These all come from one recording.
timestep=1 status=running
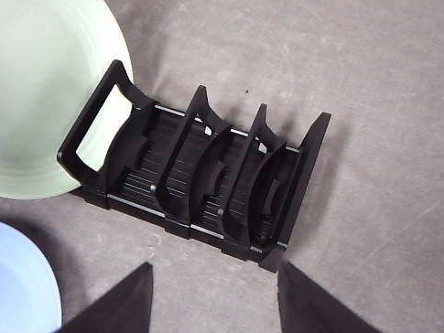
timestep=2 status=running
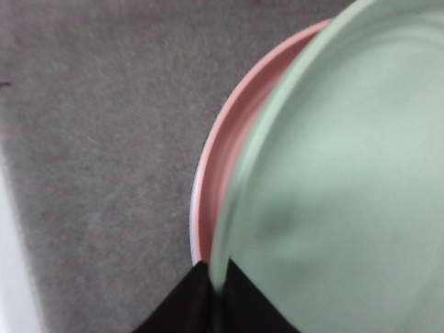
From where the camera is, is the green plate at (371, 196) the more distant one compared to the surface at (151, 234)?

no

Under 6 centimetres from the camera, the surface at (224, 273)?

no

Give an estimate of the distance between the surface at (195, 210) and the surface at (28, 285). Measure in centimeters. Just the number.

8.7

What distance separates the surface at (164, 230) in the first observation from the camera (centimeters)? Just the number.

36.8

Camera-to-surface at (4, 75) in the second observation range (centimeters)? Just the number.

19.8

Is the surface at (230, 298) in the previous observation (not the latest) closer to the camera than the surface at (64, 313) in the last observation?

no

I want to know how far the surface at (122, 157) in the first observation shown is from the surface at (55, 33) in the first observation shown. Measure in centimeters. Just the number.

12.3

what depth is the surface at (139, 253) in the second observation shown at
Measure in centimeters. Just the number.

20.4

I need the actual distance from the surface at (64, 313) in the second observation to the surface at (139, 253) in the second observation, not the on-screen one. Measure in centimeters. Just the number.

4.4

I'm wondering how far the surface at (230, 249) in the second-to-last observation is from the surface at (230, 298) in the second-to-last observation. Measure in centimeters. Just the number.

4.0

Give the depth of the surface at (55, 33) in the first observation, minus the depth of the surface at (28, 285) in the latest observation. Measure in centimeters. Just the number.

17.3

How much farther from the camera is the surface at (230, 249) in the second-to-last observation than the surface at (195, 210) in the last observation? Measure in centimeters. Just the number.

16.3

